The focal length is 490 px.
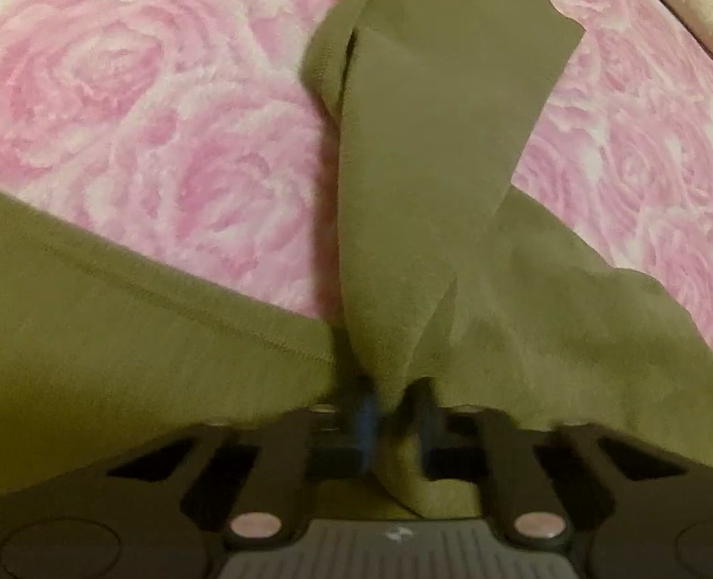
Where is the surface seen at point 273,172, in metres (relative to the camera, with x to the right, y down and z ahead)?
(-0.033, -0.046, 0.184)

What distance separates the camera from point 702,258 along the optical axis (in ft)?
0.975

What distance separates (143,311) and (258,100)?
98mm

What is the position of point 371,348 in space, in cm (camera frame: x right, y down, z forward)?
(0.5, 1.9, 15.9)

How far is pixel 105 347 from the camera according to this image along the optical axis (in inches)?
5.65

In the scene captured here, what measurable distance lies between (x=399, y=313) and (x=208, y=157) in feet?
0.304

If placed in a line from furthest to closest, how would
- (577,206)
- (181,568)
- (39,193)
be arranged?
(577,206) → (39,193) → (181,568)

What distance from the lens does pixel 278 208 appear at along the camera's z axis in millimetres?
181

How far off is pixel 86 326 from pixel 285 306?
7.1 cm

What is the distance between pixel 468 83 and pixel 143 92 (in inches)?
5.99

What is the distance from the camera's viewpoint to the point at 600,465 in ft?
0.236

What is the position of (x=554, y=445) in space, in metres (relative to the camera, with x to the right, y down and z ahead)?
(0.038, 0.031, 0.085)

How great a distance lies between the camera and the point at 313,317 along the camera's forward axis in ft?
0.571

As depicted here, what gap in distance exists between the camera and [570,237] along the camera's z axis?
213 millimetres

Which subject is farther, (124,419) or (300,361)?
(300,361)

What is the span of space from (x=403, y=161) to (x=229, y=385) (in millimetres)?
107

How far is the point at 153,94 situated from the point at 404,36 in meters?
0.123

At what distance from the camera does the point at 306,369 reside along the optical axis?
0.166m

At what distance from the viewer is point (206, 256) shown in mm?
166

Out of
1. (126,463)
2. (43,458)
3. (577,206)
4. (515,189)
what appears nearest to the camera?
(126,463)

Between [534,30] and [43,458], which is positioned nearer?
[43,458]

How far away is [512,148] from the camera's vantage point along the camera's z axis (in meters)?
0.216

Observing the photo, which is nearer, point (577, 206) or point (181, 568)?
point (181, 568)
